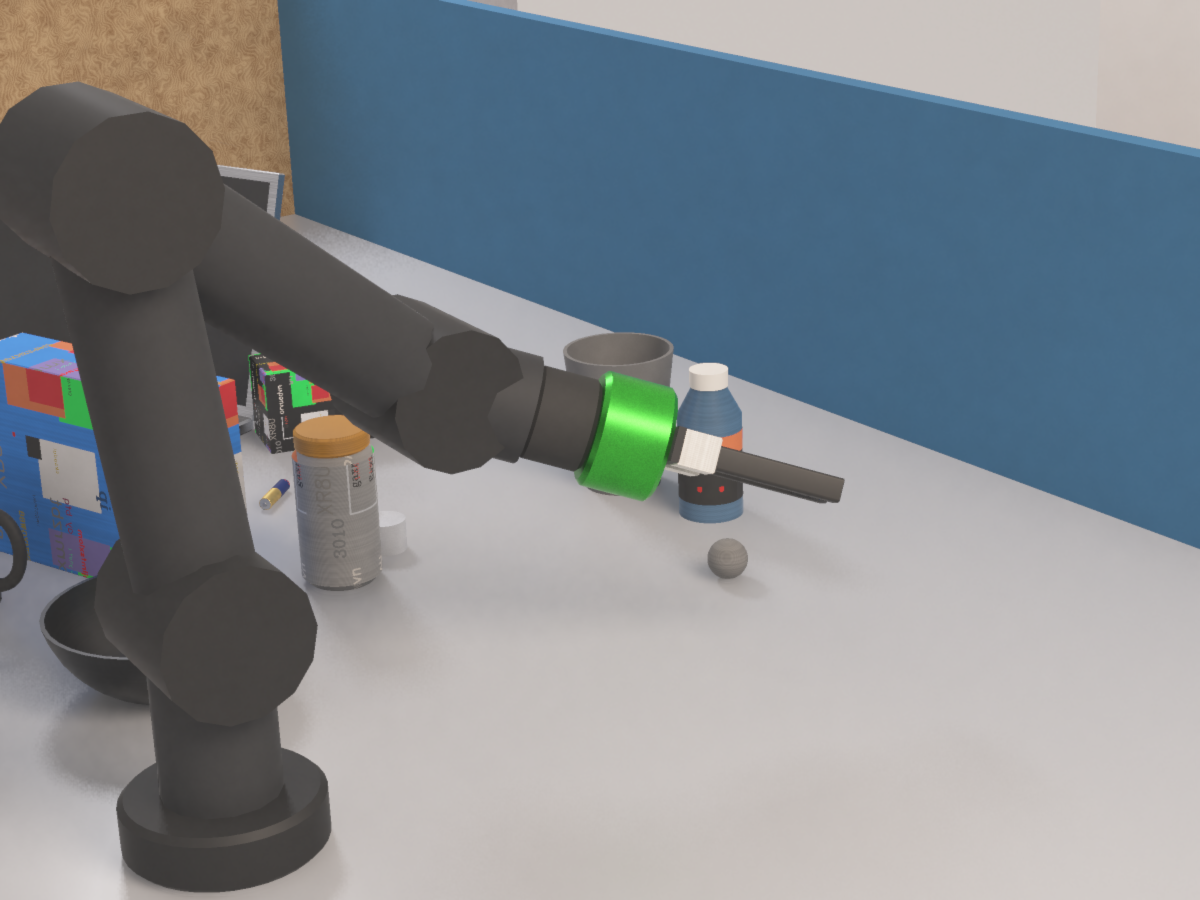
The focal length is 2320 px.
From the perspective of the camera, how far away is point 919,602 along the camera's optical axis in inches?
64.91

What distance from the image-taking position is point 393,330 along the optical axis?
139.6 centimetres

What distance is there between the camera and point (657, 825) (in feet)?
4.472

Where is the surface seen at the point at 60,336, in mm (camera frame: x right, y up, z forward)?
(-503, 106, 2164)

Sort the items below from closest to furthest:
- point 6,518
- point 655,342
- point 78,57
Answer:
point 6,518 → point 655,342 → point 78,57

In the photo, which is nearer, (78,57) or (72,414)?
(72,414)

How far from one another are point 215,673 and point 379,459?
2.311 ft

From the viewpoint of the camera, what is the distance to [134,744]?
1.484m

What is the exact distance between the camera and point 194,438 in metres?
1.239

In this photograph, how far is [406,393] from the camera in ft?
4.691

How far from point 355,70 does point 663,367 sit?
34.68 inches

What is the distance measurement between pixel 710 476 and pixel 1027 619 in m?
0.291

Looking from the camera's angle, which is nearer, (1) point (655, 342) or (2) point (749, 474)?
(2) point (749, 474)

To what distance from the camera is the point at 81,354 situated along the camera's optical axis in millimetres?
1223

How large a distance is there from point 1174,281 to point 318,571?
0.657 metres

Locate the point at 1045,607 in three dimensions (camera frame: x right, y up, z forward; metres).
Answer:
(0.313, -0.111, 1.633)

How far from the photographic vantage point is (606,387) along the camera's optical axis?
1.489 metres
